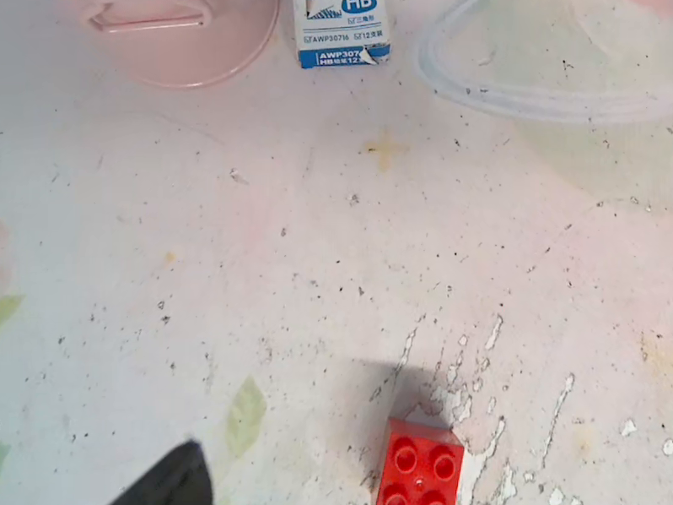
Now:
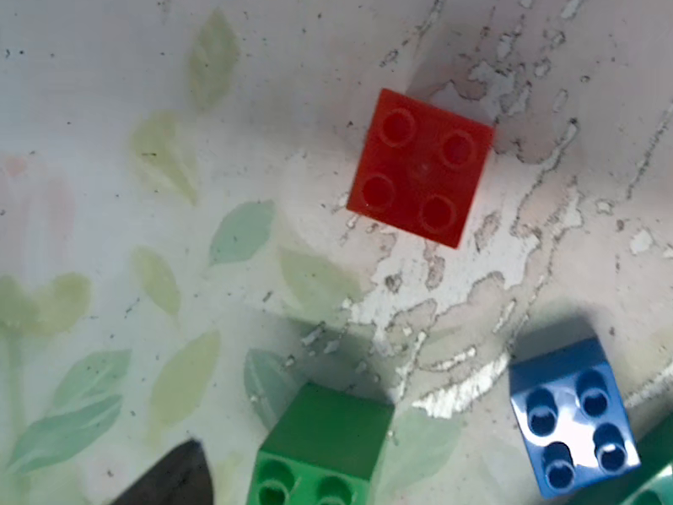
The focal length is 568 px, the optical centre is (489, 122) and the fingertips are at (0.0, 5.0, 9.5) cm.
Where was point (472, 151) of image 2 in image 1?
[453, 464]
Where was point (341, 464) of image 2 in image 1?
out of view
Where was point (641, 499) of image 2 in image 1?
out of view
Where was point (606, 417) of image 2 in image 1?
out of view
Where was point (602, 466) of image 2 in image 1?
out of view
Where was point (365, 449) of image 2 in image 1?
out of view
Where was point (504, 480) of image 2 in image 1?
out of view
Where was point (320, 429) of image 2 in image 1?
out of view
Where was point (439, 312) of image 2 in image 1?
out of view
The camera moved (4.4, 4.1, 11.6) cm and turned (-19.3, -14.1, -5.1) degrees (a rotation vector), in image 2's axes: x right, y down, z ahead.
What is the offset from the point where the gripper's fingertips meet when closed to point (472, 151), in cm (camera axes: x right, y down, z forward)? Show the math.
Same point in image 1: (453, 464)
Lens distortion: small
With the camera's turn undone = (453, 464) rotated by (19.3, 14.1, 5.1) degrees = (572, 244)
Shift in x = 572 - 472 = 100 px
Pixels from centre = 572 - 489 = 83 px
Depth = (focal length * move right - pixels from centre * move ahead) / shift = (568 * 4.4 - 83 * 11.6) / 100 = (2499.2 - 962.8) / 100 = 1536.4 / 100 = 15.4 cm
Right of the camera = (x - centre x) * depth / focal length = (472 - 489) * 15.4 / 568 = -0.5 cm
Down from the camera = (y - centre y) * depth / focal length = (151 - 122) * 15.4 / 568 = 0.8 cm
From the fingertips = (right, down, depth) - fingertips = (-0.5, 0.8, 15.4) - (0.0, 5.0, 9.5) = (-0.5, -4.2, 5.9) cm
Would the fingertips close on that exact spot? no
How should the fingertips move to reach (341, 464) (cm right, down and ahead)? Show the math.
Same point in image 1: out of view, so can't triangulate
Estimated depth: about 15.8 cm
Right of the camera: about -4.1 cm
Down from the camera: about 8.8 cm
From the fingertips = (right, down, depth) - fingertips = (-4.1, 8.8, 15.8) - (0.0, 5.0, 9.5) = (-4.1, 3.8, 6.3) cm
Would the fingertips close on that exact spot? no
